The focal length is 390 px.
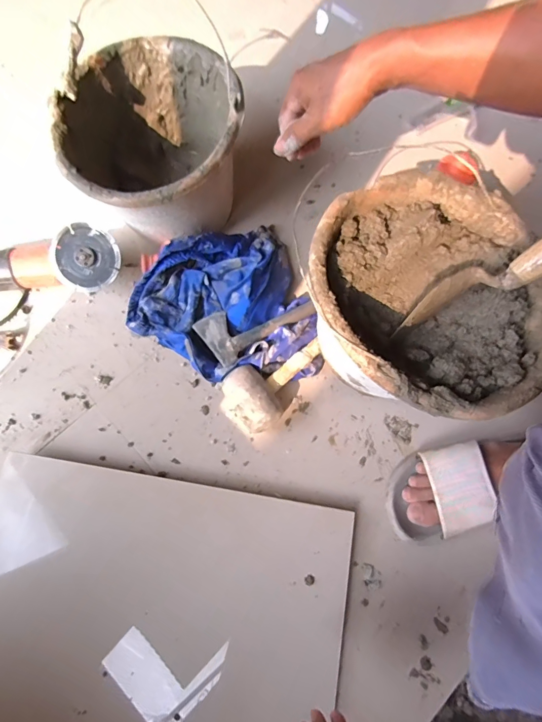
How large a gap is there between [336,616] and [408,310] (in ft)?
1.29

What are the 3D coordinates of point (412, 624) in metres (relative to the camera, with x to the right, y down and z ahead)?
(0.180, 0.336, 0.494)

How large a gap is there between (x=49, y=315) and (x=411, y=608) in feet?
2.28

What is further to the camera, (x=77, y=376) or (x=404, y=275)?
(x=77, y=376)

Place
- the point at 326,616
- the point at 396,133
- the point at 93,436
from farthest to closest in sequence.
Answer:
the point at 396,133, the point at 93,436, the point at 326,616

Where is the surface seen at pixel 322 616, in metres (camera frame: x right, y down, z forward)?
(0.065, 0.322, 0.488)

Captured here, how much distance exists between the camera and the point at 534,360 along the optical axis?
1.395 ft

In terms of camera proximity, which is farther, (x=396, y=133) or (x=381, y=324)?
(x=396, y=133)

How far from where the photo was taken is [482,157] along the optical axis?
711 mm

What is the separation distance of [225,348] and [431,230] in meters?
0.32

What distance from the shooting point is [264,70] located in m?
0.82

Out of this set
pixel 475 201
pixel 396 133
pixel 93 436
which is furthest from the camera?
pixel 396 133

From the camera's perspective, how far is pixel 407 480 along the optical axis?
53.2cm

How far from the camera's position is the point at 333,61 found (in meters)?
0.35

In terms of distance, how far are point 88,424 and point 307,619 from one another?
0.41 m

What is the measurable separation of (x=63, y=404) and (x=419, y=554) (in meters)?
0.56

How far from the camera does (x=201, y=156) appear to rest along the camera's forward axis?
70.7 centimetres

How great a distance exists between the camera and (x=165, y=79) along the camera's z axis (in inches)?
23.85

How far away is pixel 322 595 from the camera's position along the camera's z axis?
1.615 ft

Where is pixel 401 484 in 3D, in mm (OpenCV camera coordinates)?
(178, 169, 528)

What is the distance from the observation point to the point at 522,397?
0.40 m

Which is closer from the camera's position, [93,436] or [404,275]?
[404,275]

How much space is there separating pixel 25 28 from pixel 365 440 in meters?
1.10
